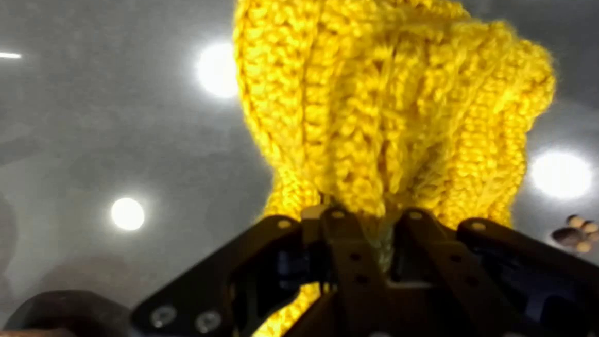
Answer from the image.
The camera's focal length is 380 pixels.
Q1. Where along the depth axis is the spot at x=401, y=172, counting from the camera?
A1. 0.135 metres

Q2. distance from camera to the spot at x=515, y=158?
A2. 0.154 metres

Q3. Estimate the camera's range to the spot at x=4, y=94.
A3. 0.239 metres

